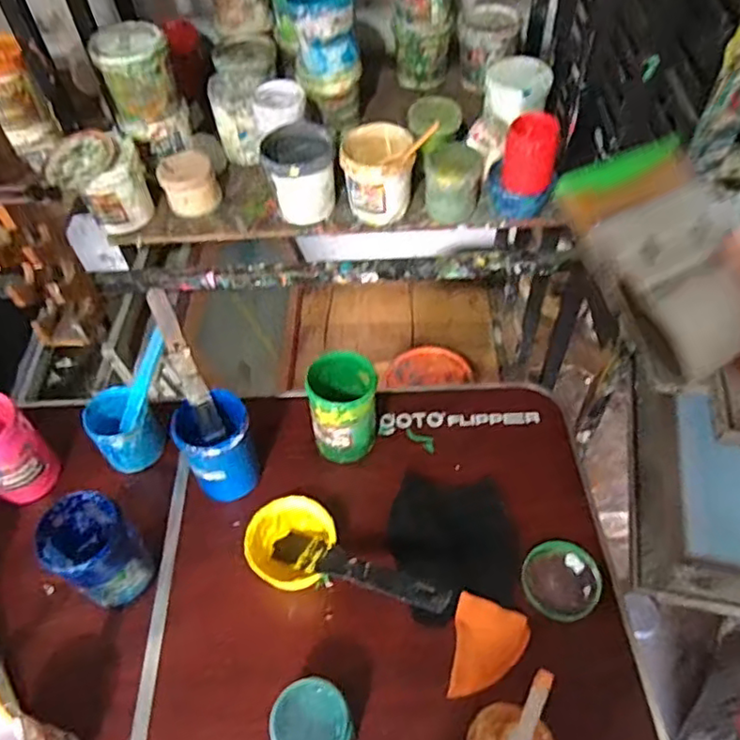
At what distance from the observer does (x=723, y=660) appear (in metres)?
1.28

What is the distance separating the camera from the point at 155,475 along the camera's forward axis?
35.52 inches

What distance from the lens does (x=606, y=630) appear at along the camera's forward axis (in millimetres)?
753

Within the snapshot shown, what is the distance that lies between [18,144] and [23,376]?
2.663 feet

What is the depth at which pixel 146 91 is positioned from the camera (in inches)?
40.30

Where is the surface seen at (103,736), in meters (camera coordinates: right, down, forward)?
(-0.307, 0.422, 0.708)

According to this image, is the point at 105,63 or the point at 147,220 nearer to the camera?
the point at 105,63

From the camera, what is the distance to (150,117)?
106.6cm

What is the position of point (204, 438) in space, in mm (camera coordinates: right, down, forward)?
(-226, 93, 837)

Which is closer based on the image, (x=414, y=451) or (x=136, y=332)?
(x=414, y=451)

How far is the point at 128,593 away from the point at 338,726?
1.037ft

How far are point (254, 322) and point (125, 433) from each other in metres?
0.66

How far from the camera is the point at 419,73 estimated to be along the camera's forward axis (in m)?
1.29

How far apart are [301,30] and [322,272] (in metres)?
0.42

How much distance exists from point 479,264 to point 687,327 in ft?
2.37

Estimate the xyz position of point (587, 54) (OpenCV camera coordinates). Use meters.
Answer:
(0.345, -0.500, 0.975)

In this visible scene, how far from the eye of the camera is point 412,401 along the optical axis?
98.5 centimetres

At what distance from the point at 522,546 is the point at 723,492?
27.4cm

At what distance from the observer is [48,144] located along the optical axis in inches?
43.35

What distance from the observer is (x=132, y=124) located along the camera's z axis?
41.94 inches

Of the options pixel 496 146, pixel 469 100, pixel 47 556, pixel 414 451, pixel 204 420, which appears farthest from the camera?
pixel 469 100

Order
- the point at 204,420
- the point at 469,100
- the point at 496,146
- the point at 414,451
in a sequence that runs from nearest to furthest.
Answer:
the point at 204,420
the point at 414,451
the point at 496,146
the point at 469,100

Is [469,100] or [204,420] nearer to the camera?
[204,420]
